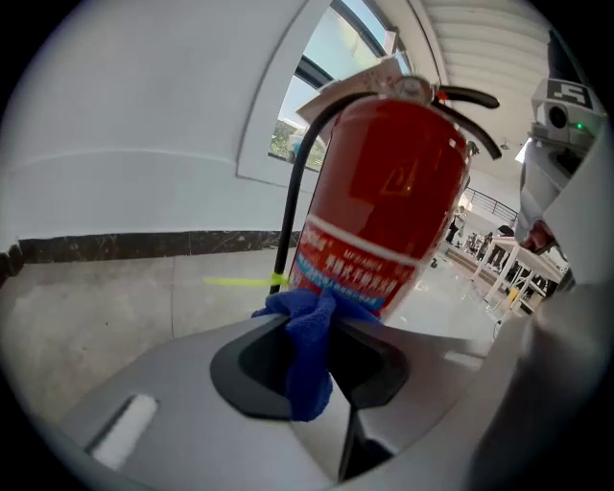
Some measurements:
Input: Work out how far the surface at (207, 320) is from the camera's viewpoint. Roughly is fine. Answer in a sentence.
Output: By my estimate, the surface at (207, 320) is 27 cm from the camera.
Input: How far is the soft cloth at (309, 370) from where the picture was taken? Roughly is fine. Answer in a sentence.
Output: From the viewpoint of this photo, the soft cloth at (309, 370) is 8 cm away.
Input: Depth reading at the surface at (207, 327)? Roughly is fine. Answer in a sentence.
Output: The camera is separated from the surface at (207, 327) by 26 cm.
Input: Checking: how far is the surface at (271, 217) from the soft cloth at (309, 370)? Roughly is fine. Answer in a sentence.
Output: The distance of the surface at (271, 217) from the soft cloth at (309, 370) is about 57 cm.
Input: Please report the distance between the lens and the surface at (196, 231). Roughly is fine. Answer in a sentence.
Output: The camera is separated from the surface at (196, 231) by 43 cm.
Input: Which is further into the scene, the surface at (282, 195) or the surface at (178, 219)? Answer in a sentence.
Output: Of the surface at (282, 195) and the surface at (178, 219), the camera is farther from the surface at (282, 195).
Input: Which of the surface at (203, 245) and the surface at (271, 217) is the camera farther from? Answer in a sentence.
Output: Looking at the surface at (203, 245) and the surface at (271, 217), the one further back is the surface at (271, 217).
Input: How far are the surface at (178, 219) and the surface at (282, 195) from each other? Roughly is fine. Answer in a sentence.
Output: The segment joining the surface at (178, 219) and the surface at (282, 195) has a length of 39 cm.
